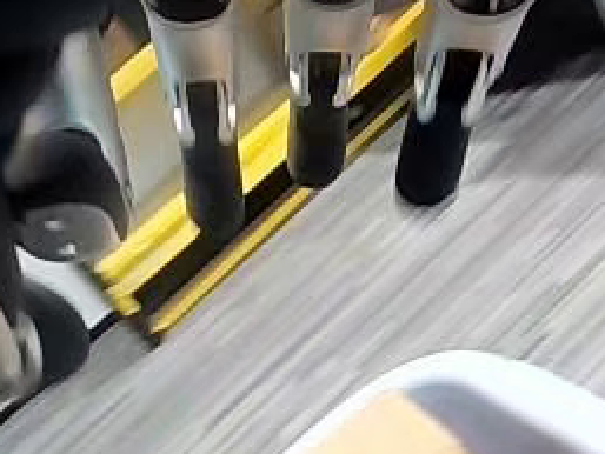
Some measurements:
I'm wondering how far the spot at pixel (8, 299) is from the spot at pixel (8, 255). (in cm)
0.9 cm
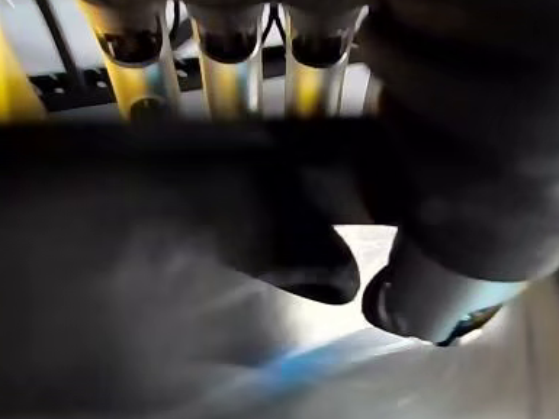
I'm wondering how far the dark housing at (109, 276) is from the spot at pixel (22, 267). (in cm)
2.1 cm
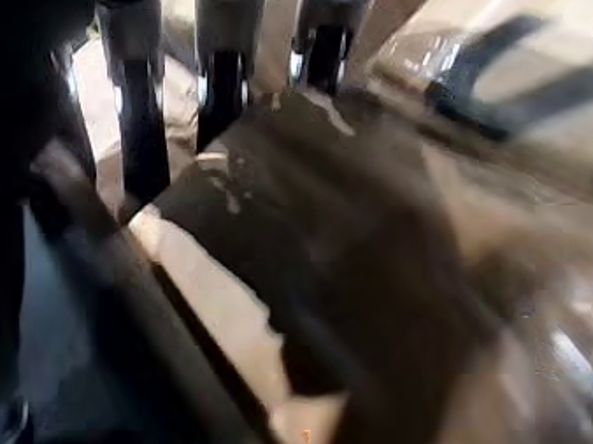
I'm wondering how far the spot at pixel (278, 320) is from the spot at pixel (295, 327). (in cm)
0.4 cm
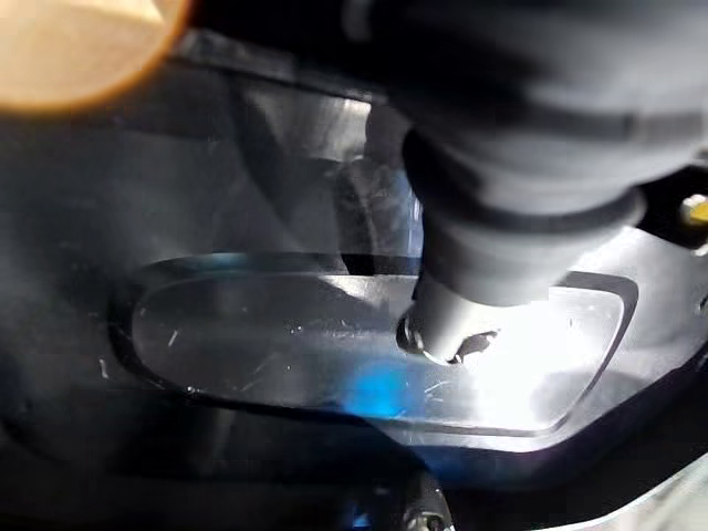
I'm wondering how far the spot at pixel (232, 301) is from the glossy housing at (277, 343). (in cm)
2.3 cm
